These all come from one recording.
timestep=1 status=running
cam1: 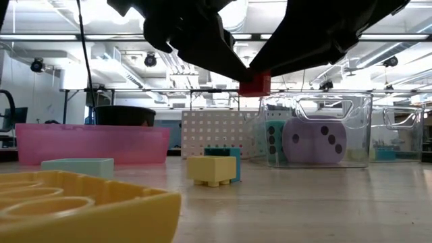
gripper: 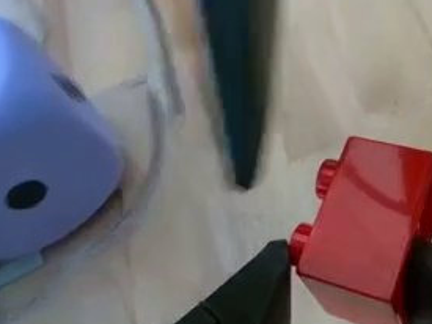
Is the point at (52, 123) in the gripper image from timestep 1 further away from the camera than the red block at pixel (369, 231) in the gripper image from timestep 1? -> yes
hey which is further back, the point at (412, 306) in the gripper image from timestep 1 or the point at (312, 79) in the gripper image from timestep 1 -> the point at (312, 79) in the gripper image from timestep 1
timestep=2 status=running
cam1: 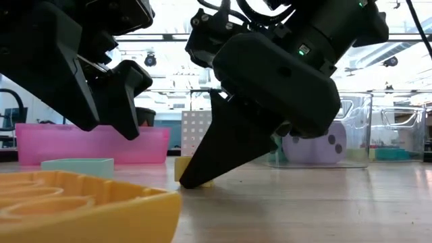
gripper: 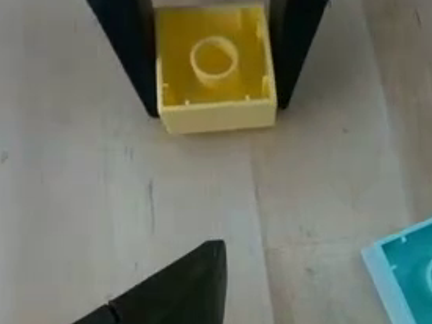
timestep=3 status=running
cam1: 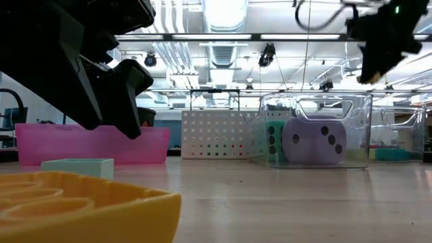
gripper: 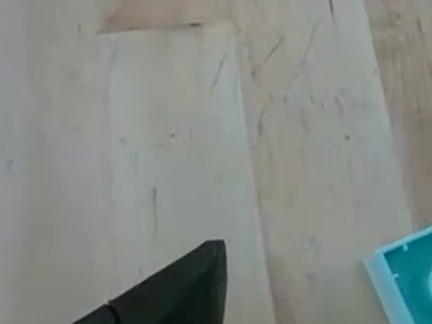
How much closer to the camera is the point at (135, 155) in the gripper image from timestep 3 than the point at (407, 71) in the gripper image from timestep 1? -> 3.3 inches
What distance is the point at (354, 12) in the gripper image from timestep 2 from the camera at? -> roughly 6.6 inches
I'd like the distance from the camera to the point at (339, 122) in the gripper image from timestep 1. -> roughly 9.7 inches
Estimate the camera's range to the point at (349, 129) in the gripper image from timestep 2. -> roughly 6.2 inches
